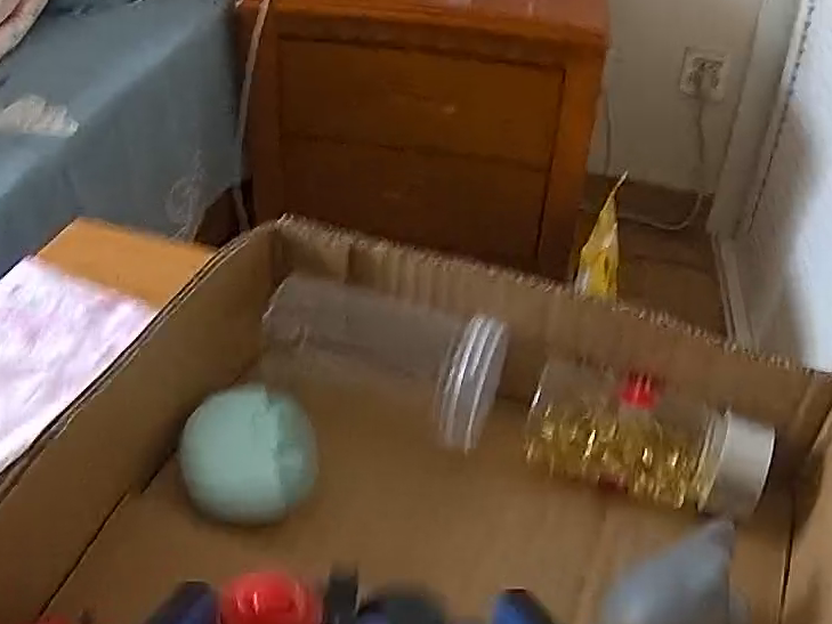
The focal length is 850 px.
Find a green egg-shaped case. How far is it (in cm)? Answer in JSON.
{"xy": [251, 471], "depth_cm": 30.1}
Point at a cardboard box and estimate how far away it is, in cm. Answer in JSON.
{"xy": [828, 518], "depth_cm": 26.0}
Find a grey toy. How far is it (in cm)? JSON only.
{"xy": [679, 599], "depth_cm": 22.8}
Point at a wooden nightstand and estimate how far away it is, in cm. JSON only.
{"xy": [429, 107], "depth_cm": 105.7}
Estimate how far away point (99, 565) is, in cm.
29.0
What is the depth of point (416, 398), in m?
0.33
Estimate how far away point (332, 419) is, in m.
0.35
